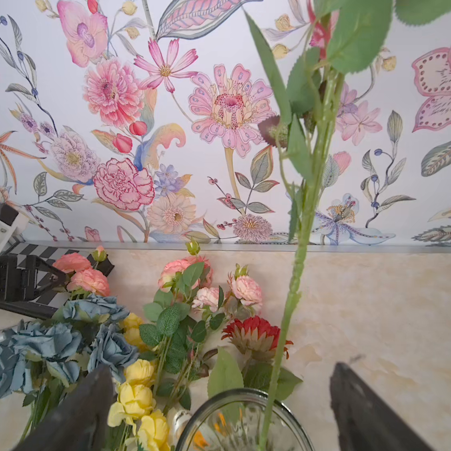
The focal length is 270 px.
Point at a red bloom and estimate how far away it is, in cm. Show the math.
Position in the image: (260, 341)
Edges: (243, 353), (261, 318)
Size in the image = √((261 − 243)² + (353 − 318)²) = 39 px
True size ≈ 5.7 cm
Distance from the camera = focal length × true size / size in the image = 270 × 5.7 / 39 = 39.5 cm
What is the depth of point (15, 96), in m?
0.533
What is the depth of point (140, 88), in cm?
47.4
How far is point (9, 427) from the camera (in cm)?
42.9
